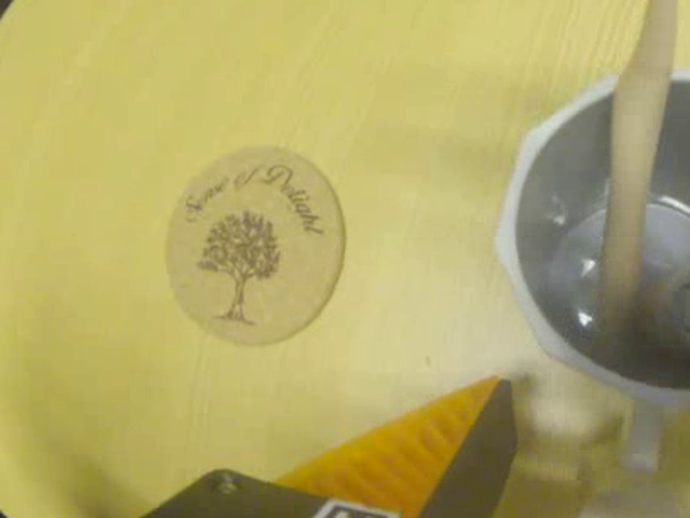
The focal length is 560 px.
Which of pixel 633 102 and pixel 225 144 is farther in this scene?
pixel 225 144

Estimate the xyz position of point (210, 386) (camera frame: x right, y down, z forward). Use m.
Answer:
(-0.063, 0.061, 0.224)

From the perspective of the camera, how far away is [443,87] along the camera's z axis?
0.696 ft

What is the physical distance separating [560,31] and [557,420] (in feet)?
0.589

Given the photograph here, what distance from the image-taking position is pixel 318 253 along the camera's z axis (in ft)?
0.694

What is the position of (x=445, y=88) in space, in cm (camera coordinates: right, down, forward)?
(3.9, -7.9, 21.2)

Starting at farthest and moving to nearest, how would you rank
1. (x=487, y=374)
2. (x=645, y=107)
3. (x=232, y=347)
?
1. (x=232, y=347)
2. (x=487, y=374)
3. (x=645, y=107)

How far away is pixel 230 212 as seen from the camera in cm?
23.1

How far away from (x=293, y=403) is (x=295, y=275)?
0.056 metres

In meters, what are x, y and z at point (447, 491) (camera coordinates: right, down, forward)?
(0.015, 0.055, 0.104)

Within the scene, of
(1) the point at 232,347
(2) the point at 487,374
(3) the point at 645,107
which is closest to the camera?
(3) the point at 645,107

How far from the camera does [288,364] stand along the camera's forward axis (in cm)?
21.1

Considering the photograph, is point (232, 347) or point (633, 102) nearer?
point (633, 102)

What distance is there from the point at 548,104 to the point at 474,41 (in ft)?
0.165

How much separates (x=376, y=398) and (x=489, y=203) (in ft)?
0.301

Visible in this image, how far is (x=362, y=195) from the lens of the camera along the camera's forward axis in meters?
0.213

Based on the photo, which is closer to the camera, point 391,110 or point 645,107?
point 645,107

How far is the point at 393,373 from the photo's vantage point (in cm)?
19.4

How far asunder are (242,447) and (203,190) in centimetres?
12.1

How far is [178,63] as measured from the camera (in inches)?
10.95

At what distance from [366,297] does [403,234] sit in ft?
0.098

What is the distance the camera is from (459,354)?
18.6 centimetres

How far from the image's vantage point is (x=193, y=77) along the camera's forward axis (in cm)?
27.0
